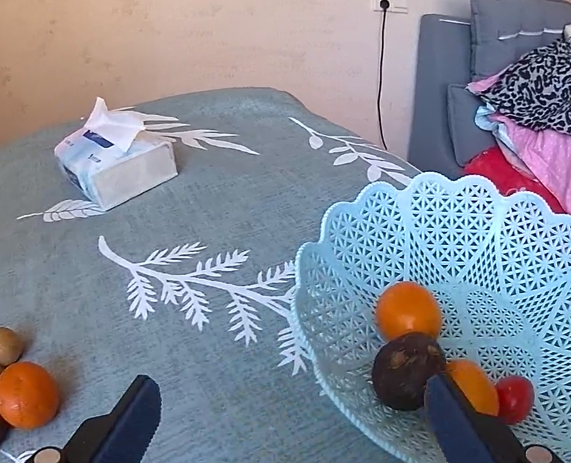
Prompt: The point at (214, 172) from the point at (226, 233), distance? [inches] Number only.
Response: 4.1

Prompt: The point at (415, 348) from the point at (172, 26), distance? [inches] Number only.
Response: 44.4

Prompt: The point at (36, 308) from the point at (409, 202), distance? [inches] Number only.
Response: 11.2

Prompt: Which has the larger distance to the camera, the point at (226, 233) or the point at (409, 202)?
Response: point at (226, 233)

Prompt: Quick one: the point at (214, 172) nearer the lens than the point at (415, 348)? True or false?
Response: false

